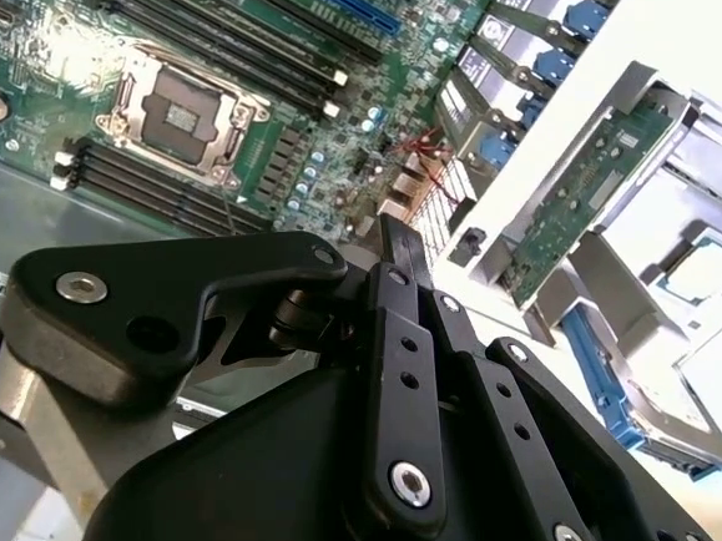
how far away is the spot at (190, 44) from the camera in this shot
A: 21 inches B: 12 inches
B
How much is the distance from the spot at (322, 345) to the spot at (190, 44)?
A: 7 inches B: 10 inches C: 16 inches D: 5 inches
B
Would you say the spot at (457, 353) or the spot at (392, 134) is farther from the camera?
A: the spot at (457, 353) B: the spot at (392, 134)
B
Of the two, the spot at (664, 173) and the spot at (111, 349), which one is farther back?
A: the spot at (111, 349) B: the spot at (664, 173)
B
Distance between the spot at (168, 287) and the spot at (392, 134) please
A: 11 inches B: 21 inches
A
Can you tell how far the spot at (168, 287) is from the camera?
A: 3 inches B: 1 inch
A
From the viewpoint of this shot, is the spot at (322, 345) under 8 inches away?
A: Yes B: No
A
